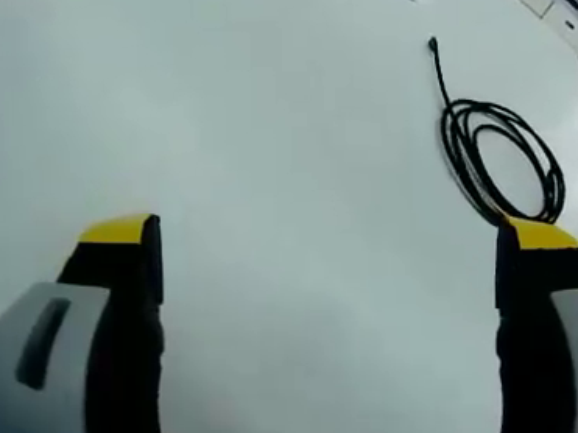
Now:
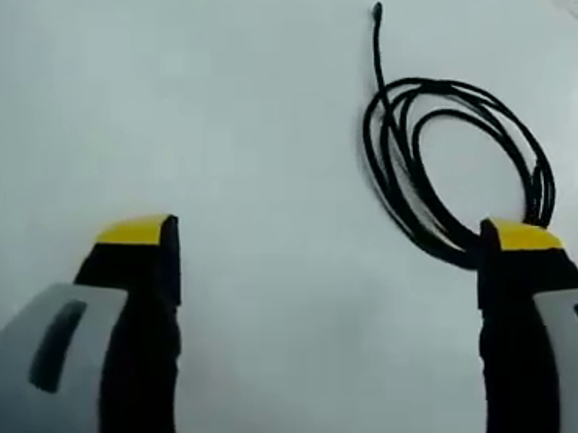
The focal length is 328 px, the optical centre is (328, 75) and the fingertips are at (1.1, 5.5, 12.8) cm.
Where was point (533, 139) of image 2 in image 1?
[547, 149]
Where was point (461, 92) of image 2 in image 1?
[495, 111]
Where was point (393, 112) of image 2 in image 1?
[459, 125]
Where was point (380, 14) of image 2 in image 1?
[436, 47]
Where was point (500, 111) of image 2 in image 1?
[523, 126]
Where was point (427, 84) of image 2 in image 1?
[474, 105]
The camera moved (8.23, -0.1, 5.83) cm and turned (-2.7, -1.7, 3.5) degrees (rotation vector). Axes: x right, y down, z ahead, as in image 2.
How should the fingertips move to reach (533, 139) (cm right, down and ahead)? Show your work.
Match in image 1: (547, 149)
Lens distortion: too large to triangulate
Estimated depth ≈ 23.2 cm
Right of the camera ≈ 17.2 cm
Down from the camera ≈ 5.3 cm
Offset = (right, down, depth) - fingertips = (17.2, 5.3, 23.2) - (1.1, 5.5, 12.8) = (16.1, -0.2, 10.4) cm
Is that point where the fingertips would close? no
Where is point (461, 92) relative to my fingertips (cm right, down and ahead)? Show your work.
Match in image 1: (495, 111)
Lens distortion: too large to triangulate
Estimated depth ≈ 25.5 cm
Right of the camera ≈ 11.0 cm
Down from the camera ≈ 1.4 cm
Offset = (right, down, depth) - fingertips = (11.0, 1.4, 25.5) - (1.1, 5.5, 12.8) = (9.9, -4.1, 12.7) cm
Is that point where the fingertips would close? no
